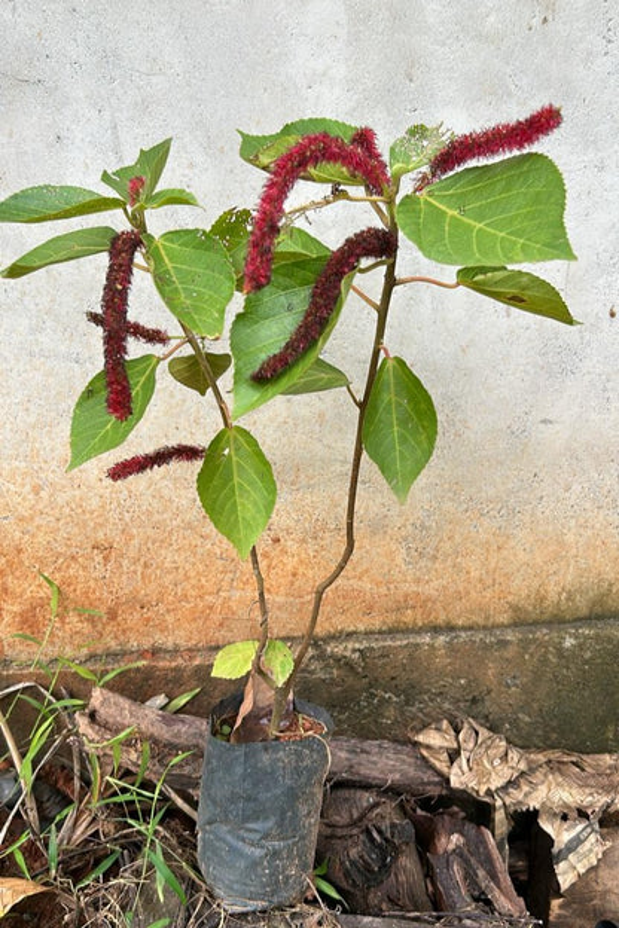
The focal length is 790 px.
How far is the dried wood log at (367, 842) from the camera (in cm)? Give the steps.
Opposite edges: (373, 790), (373, 914)
Actual span ≈ 22.3 cm
Apparent span = 914 - 790 = 124 px
Depth = focal length * actual span / apparent span = 790 * 22.3 / 124 = 142.1 cm
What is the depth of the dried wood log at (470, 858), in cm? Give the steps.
Opposite edges: (414, 814), (526, 918)
Actual span ≈ 27.2 cm
Apparent span = sqrt((526 - 414)^2 + (918 - 814)^2) = 153 px
Depth = focal length * actual span / apparent span = 790 * 27.2 / 153 = 140.4 cm
